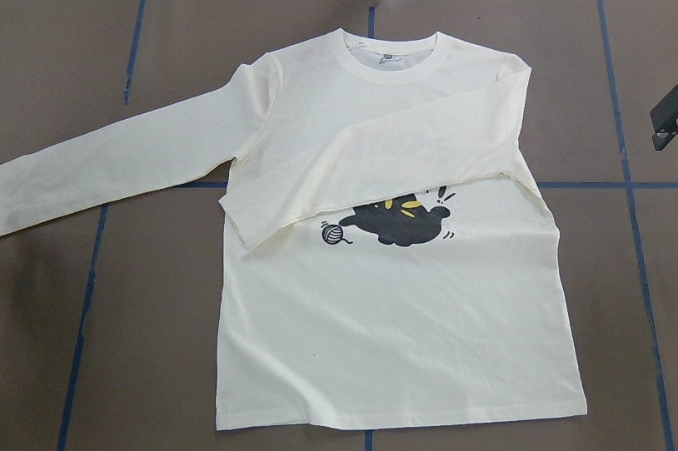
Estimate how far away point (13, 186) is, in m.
0.89
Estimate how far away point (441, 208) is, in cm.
88.8
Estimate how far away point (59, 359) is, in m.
0.80
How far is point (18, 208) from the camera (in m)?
0.87
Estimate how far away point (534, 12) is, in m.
1.02
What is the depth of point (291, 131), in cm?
92.9
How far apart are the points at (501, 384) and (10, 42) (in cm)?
97.1
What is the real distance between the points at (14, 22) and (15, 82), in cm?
12.3
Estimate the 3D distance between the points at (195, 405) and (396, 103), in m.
0.55
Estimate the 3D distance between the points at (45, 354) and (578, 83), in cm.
91.3
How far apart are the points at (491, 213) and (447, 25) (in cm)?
36.3
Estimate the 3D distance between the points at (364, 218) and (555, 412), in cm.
38.3
